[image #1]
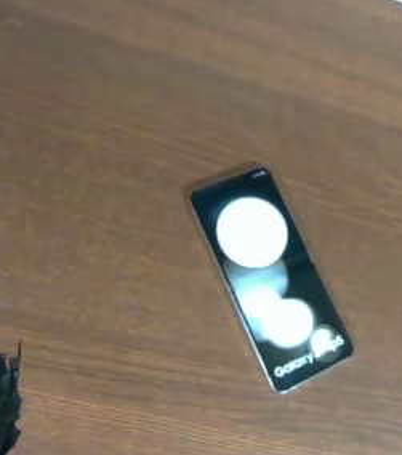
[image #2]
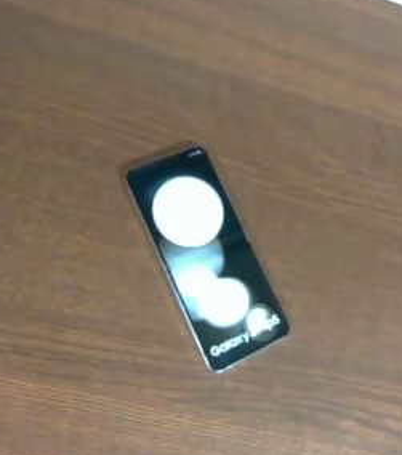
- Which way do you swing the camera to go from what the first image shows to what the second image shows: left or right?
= right
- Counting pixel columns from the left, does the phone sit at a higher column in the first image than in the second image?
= yes
